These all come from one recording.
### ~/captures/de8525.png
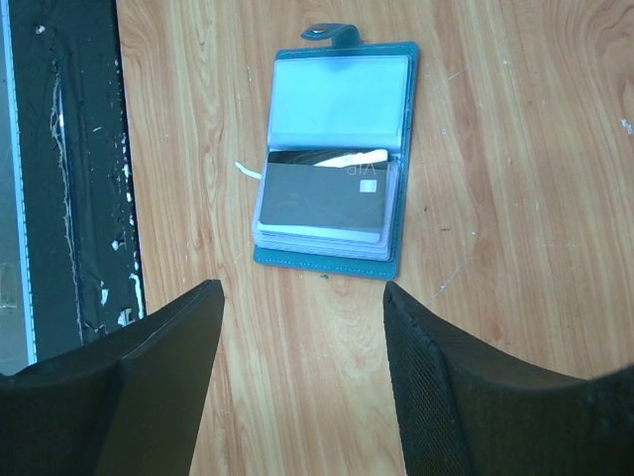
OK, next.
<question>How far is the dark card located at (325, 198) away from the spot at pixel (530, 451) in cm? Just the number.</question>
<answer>24.1</answer>
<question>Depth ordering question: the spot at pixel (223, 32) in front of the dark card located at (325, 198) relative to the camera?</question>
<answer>No.</answer>
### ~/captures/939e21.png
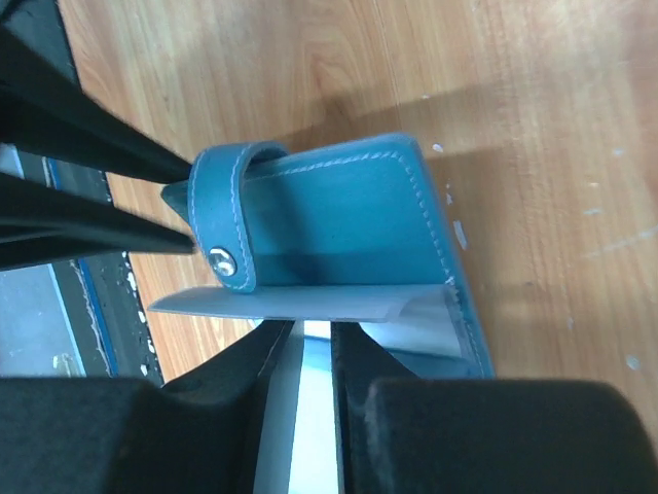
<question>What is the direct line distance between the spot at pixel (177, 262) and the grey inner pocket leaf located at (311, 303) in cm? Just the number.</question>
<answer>14.0</answer>
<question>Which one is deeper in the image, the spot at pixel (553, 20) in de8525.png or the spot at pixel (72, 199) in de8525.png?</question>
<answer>spot at pixel (72, 199) in de8525.png</answer>
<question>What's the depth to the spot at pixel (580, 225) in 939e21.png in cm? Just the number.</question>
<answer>11.1</answer>
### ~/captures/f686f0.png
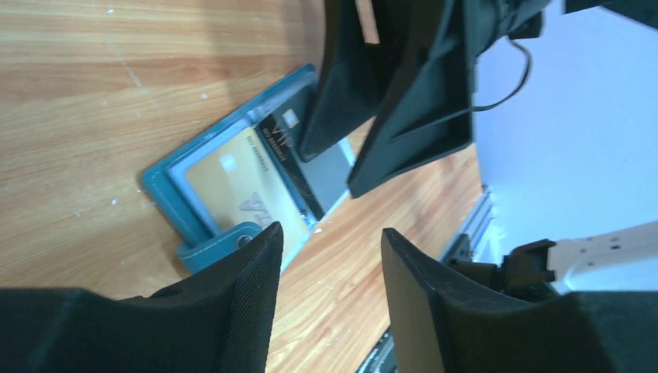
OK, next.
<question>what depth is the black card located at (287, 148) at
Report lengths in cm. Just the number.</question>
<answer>22.7</answer>
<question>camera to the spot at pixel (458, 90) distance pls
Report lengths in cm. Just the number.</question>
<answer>18.3</answer>
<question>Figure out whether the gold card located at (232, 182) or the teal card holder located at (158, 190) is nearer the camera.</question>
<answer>teal card holder</answer>
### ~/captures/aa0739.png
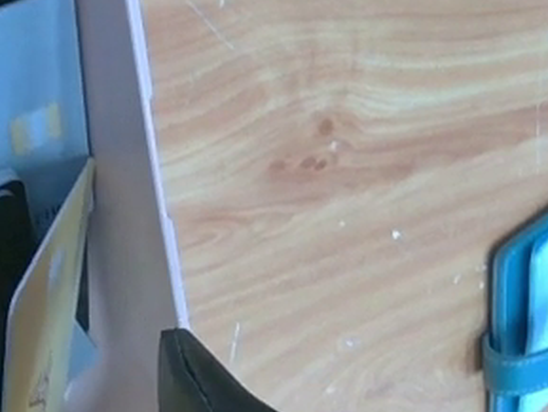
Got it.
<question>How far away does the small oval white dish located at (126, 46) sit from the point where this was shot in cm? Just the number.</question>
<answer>13.7</answer>
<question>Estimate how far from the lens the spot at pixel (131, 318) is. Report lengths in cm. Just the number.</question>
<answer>18.1</answer>
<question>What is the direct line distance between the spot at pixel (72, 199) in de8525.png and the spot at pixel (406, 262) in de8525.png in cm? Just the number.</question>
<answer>29.5</answer>
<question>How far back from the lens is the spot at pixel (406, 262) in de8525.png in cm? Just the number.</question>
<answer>28.5</answer>
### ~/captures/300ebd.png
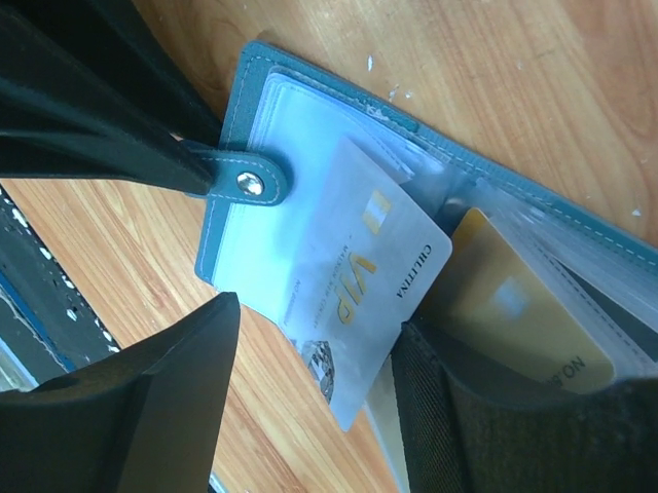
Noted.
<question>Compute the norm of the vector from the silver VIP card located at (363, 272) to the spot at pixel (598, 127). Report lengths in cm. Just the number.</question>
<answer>7.2</answer>
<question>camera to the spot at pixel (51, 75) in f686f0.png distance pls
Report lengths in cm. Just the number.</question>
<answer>13.9</answer>
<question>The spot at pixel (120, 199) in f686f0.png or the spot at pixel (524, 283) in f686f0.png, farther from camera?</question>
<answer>spot at pixel (524, 283) in f686f0.png</answer>
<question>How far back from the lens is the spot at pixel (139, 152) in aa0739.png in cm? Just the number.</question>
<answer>14.9</answer>
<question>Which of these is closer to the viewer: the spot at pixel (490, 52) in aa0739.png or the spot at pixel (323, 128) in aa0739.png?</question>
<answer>spot at pixel (323, 128) in aa0739.png</answer>
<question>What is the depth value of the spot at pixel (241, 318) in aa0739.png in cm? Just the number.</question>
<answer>24.9</answer>
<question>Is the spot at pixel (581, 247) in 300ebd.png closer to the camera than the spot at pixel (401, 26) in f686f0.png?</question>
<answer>Yes.</answer>
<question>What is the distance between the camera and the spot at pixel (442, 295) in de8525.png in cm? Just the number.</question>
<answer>27.6</answer>
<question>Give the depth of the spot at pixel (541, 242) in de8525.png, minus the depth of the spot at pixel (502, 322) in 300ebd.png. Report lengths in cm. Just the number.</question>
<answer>14.7</answer>
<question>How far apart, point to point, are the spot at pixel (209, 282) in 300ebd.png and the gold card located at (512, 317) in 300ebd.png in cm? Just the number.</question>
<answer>12.2</answer>
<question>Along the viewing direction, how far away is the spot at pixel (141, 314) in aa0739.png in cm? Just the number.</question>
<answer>17.8</answer>
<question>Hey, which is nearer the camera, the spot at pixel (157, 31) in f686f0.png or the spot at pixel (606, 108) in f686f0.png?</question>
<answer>spot at pixel (157, 31) in f686f0.png</answer>
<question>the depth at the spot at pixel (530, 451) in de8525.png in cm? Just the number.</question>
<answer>5.3</answer>
